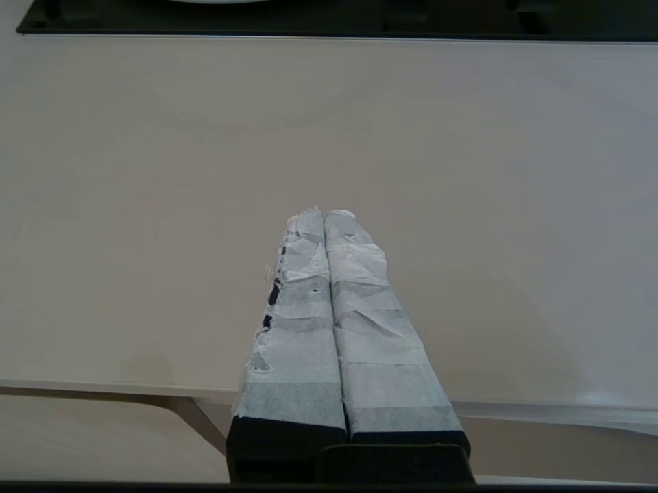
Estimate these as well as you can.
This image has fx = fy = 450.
- Please estimate how far the point at (147, 311) lies from the point at (409, 294). I need it in metres.
= 0.138
- If you stretched a string from the point at (495, 309) straight to the point at (36, 130), how long would it be in metres?
= 0.319
- How far does the point at (563, 37) lie from the point of view of this shot in metres?
= 0.382
- Could you estimate how far the point at (553, 409) is from the camera in metres?
= 0.209
- Can you tell how far the point at (36, 130) is from the camera in metres?
= 0.295
- Looking at this photo, what's the depth of the point at (147, 311) in metres?
= 0.224
